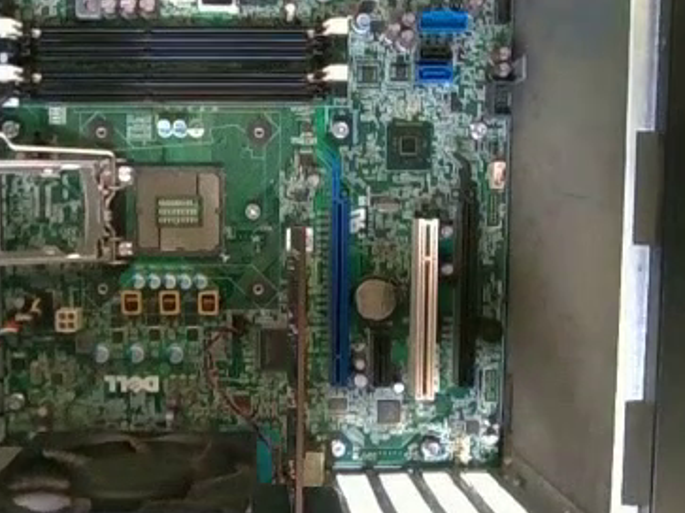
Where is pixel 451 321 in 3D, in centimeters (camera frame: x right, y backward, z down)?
(5.2, -37.1, 3.2)

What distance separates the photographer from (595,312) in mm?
292

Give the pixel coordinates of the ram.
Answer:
(300, 366)

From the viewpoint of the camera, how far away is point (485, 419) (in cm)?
37.9

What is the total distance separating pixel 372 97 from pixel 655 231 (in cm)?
17.2

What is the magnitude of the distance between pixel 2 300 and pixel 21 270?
0.018 m

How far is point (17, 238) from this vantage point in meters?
0.340

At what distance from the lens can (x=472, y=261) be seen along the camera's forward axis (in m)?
0.367

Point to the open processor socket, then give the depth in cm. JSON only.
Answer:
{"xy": [174, 210], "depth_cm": 35.0}

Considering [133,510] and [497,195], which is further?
[497,195]

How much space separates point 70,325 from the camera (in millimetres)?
338

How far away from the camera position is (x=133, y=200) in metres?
0.347

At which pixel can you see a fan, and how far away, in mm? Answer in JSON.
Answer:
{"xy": [119, 468], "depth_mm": 263}

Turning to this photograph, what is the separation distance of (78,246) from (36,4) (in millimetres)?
115

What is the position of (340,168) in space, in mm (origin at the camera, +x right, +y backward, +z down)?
(-2, -361, -42)

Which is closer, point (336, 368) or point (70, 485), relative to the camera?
point (70, 485)

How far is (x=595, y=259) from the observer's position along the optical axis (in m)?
0.291

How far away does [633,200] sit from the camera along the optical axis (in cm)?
22.3

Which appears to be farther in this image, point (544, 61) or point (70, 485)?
point (544, 61)

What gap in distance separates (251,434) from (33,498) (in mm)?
99
